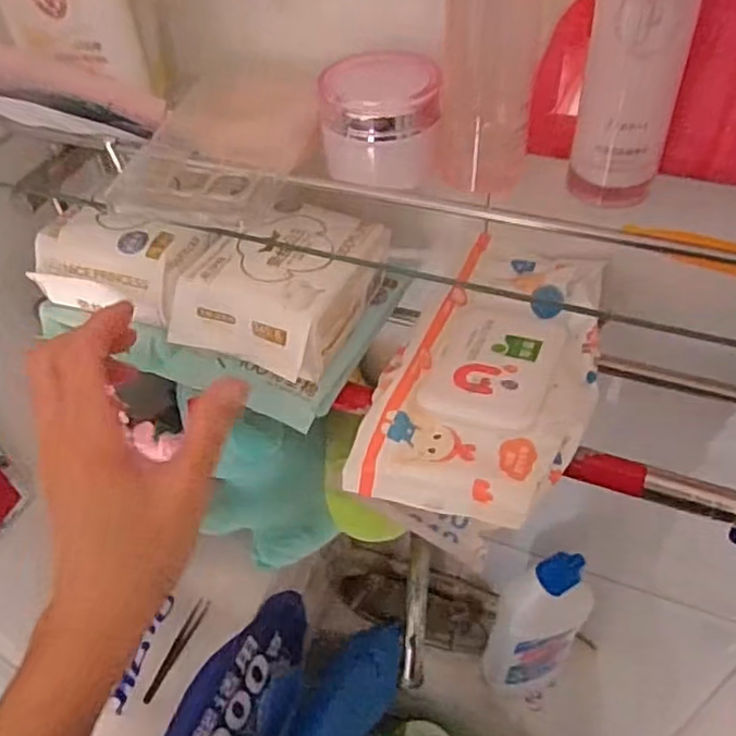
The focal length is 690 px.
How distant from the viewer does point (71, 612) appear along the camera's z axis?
1.035 feet

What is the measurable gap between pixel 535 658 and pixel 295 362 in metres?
0.462

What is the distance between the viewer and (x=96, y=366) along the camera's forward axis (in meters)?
0.327

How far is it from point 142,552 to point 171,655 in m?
0.315

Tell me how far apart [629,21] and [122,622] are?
1.135 ft

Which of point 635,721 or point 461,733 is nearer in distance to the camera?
point 461,733

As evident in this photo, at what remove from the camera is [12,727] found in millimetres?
306

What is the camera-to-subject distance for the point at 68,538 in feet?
1.035

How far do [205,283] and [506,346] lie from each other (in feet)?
0.570

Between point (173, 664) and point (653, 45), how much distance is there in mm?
563

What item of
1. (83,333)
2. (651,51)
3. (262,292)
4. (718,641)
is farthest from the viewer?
(718,641)

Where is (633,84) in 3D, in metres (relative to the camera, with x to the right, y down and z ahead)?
(0.117, -0.125, 0.305)

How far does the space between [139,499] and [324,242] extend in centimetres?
17.7

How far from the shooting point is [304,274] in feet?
1.265

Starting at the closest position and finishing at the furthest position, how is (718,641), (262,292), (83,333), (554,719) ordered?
(83,333) < (262,292) < (554,719) < (718,641)

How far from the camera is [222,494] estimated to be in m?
0.574

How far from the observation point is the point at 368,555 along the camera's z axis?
2.648 ft

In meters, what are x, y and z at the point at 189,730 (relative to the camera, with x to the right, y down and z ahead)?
(-0.145, 0.294, 0.563)

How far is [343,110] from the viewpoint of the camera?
1.160 feet

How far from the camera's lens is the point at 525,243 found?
0.448 meters

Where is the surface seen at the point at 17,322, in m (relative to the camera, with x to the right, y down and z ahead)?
(-0.244, -0.032, 0.484)

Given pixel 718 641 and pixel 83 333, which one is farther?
pixel 718 641

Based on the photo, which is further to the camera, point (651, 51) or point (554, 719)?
point (554, 719)
